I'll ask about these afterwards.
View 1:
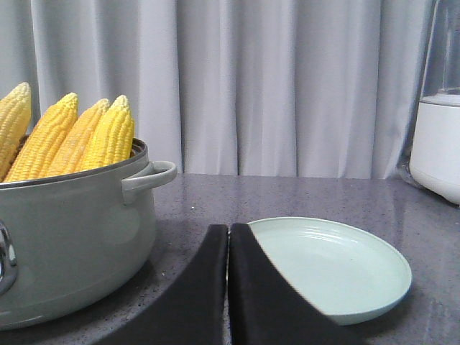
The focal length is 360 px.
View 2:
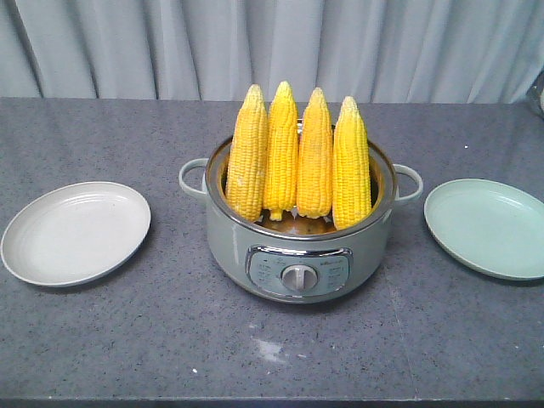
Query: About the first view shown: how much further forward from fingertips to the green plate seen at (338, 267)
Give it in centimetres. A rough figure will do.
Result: 22 centimetres
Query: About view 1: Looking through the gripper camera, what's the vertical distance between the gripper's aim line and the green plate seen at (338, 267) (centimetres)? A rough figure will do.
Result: 18 centimetres down
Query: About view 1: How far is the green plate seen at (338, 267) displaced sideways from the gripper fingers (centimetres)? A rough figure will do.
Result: 11 centimetres right
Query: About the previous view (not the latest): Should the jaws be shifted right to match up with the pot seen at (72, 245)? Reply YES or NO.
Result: NO
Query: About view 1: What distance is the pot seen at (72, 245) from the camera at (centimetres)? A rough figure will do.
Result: 29 centimetres
